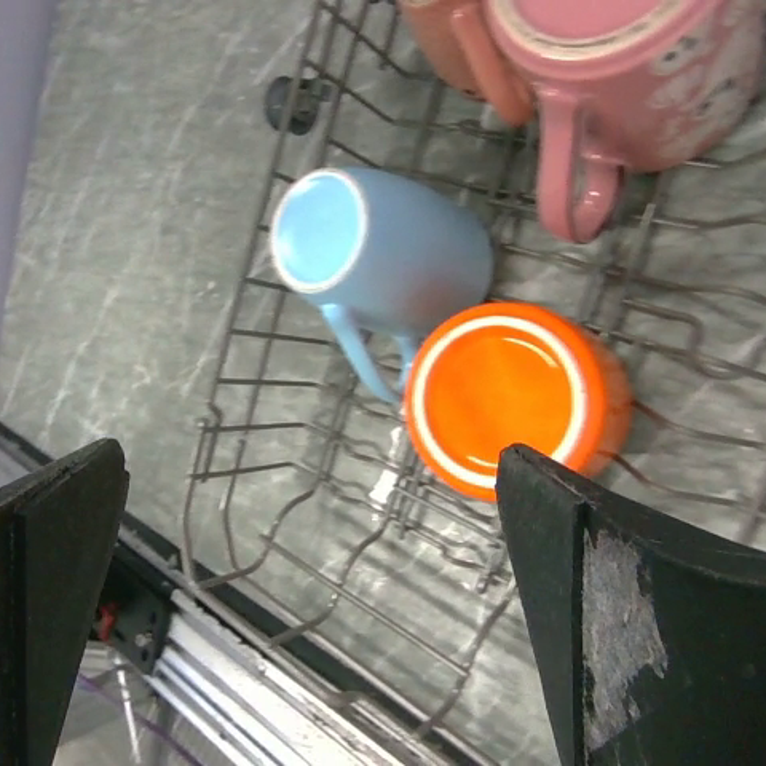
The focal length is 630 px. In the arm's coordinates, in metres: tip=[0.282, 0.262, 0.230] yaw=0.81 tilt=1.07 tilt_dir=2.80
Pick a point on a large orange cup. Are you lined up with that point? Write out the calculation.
Large orange cup: at (508, 374)
Spot straight below the gripper: (515, 432)
Gap right in the image ≈ -0.003 m
Gap up in the image ≈ 0.023 m
Image right, in the arm's axes = (cos(yaw), sin(yaw)) = (cos(0.81), sin(0.81)) = (0.689, 0.724)
Image up, in the arm's axes = (-sin(yaw), cos(yaw)) = (-0.724, 0.689)
Move = gap right × image right + gap up × image up = -0.003 × (0.689, 0.724) + 0.023 × (-0.724, 0.689) = (-0.019, 0.014) m
Target = tip + move = (0.282, 0.262) + (-0.019, 0.014) = (0.263, 0.276) m
Distance to move = √((-0.019)² + 0.014²) = 0.024 m
Lined up (within 0.02 m)? 0.024 ≥ 0.02, so no
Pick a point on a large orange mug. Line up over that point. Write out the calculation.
Large orange mug: at (452, 32)
Spot straight below the gripper: (515, 432)
Gap right in the image ≈ -0.033 m
Gap up in the image ≈ 0.184 m
Image right, in the arm's axes = (cos(yaw), sin(yaw)) = (cos(0.81), sin(0.81)) = (0.689, 0.724)
Image up, in the arm's axes = (-sin(yaw), cos(yaw)) = (-0.724, 0.689)
Move = gap right × image right + gap up × image up = -0.033 × (0.689, 0.724) + 0.184 × (-0.724, 0.689) = (-0.156, 0.103) m
Target = tip + move = (0.282, 0.262) + (-0.156, 0.103) = (0.126, 0.365) m
Distance to move = √((-0.156)² + 0.103²) = 0.187 m
Already lined up (within 0.02 m)? 0.187 ≥ 0.02, so no
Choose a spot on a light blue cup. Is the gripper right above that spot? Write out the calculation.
Light blue cup: at (374, 248)
Spot straight below the gripper: (515, 432)
Gap right in the image ≈ -0.056 m
Gap up in the image ≈ 0.079 m
Image right, in the arm's axes = (cos(yaw), sin(yaw)) = (cos(0.81), sin(0.81)) = (0.689, 0.724)
Image up, in the arm's axes = (-sin(yaw), cos(yaw)) = (-0.724, 0.689)
Move = gap right × image right + gap up × image up = -0.056 × (0.689, 0.724) + 0.079 × (-0.724, 0.689) = (-0.096, 0.014) m
Target = tip + move = (0.282, 0.262) + (-0.096, 0.014) = (0.186, 0.276) m
Distance to move = √((-0.096)² + 0.014²) = 0.097 m
Lined up (within 0.02 m)? 0.097 ≥ 0.02, so no
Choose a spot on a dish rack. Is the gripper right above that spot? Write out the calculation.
Dish rack: at (316, 517)
Spot straight below the gripper: (515, 432)
Gap right in the image ≈ -0.173 m
Gap up in the image ≈ -0.066 m
Image right, in the arm's axes = (cos(yaw), sin(yaw)) = (cos(0.81), sin(0.81)) = (0.689, 0.724)
Image up, in the arm's axes = (-sin(yaw), cos(yaw)) = (-0.724, 0.689)
Move = gap right × image right + gap up × image up = -0.173 × (0.689, 0.724) + (-0.066) × (-0.724, 0.689) = (-0.071, -0.171) m
Target = tip + move = (0.282, 0.262) + (-0.071, -0.171) = (0.211, 0.091) m
Distance to move = √((-0.071)² + (-0.171)²) = 0.185 m
Lined up (within 0.02 m)? 0.185 ≥ 0.02, so no
